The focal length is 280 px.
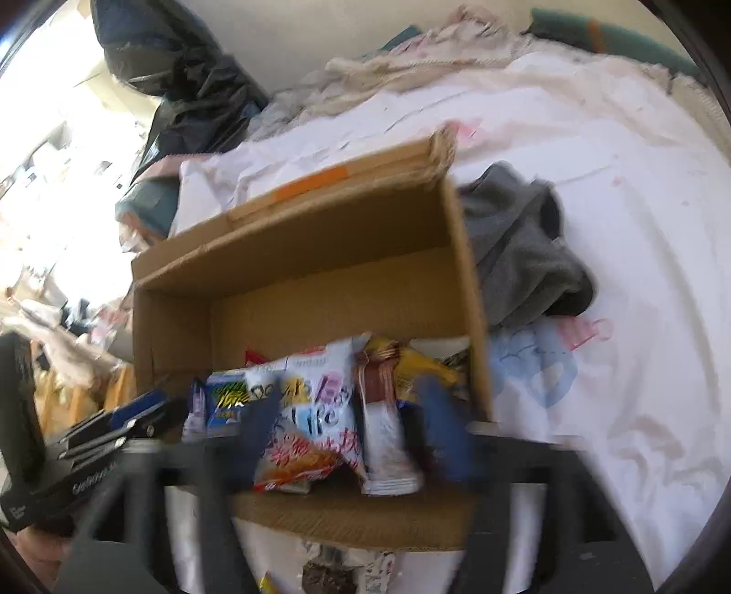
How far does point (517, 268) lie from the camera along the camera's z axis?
0.605 ft

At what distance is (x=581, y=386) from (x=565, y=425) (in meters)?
0.03

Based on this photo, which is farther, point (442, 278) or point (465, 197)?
point (465, 197)

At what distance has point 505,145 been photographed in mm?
306

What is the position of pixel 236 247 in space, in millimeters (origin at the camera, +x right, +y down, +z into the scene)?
(-76, -37, 171)

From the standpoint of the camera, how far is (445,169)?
0.11 m

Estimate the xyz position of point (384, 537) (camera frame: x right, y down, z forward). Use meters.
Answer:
(0.017, 0.126, 0.113)

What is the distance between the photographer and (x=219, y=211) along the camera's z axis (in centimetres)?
47.1

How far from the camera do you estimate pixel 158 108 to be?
568mm

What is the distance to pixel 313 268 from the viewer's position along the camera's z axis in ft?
0.77

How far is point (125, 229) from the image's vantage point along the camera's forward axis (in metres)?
0.66

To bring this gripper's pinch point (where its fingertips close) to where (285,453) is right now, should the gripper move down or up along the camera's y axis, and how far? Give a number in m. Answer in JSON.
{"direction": "down", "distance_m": 0.053}

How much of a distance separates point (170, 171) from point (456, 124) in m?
0.55

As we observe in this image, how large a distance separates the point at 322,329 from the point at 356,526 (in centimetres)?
15.8

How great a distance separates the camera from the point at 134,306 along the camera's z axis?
0.21 meters

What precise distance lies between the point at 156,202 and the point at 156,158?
12.0 centimetres

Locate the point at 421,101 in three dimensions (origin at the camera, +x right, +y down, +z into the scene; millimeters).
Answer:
(150, -453, 497)

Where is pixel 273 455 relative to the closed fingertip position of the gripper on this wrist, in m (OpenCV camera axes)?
(-0.050, 0.056, 0.021)

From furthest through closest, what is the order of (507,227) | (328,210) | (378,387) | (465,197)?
(465,197), (507,227), (378,387), (328,210)

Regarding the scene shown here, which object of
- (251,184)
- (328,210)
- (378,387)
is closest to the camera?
(328,210)

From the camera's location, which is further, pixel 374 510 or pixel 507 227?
pixel 507 227

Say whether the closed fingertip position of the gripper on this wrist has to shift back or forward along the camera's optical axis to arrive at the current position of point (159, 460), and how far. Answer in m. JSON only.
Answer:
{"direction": "back", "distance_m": 0.069}

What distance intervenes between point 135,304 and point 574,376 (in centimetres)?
39.2

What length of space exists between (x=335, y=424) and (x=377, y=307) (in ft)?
0.34

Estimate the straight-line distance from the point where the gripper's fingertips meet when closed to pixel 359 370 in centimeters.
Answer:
4.2

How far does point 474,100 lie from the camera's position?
1.359 ft

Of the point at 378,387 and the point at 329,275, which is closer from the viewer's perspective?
the point at 378,387
